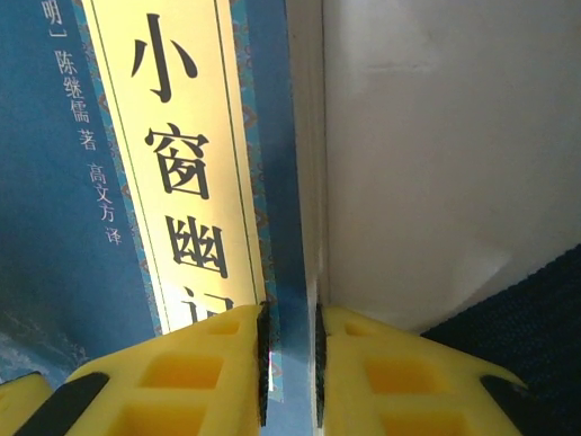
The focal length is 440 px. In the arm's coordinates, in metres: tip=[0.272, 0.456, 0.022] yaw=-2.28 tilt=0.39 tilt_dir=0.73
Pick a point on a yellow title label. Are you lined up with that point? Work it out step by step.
Yellow title label: at (157, 5)
Spot straight below the gripper: (292, 326)
Gap right in the image ≈ -0.021 m
Gap up in the image ≈ 0.064 m
Image right, in the arm's axes = (cos(yaw), sin(yaw)) = (cos(-2.28), sin(-2.28)) = (-0.651, -0.759)
Image up, in the arm's axes = (-sin(yaw), cos(yaw)) = (0.759, -0.651)
Move = gap right × image right + gap up × image up = -0.021 × (-0.651, -0.759) + 0.064 × (0.759, -0.651) = (0.062, -0.026) m
Goal = tip + move = (0.272, 0.456) + (0.062, -0.026) = (0.334, 0.430) m
Length of the move = √(0.062² + (-0.026)²) = 0.067 m
Lined up (within 0.02 m)? 0.067 ≥ 0.02, so no
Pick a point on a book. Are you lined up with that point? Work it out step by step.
Book: at (126, 82)
Spot straight below the gripper: (292, 326)
Gap right in the image ≈ -0.030 m
Gap up in the image ≈ 0.051 m
Image right, in the arm's axes = (cos(yaw), sin(yaw)) = (cos(-2.28), sin(-2.28)) = (-0.651, -0.759)
Image up, in the arm's axes = (-sin(yaw), cos(yaw)) = (0.759, -0.651)
Move = gap right × image right + gap up × image up = -0.030 × (-0.651, -0.759) + 0.051 × (0.759, -0.651) = (0.058, -0.010) m
Goal = tip + move = (0.272, 0.456) + (0.058, -0.010) = (0.330, 0.446) m
Length of the move = √(0.058² + (-0.010)²) = 0.059 m
Lined up (within 0.02 m)? 0.059 ≥ 0.02, so no
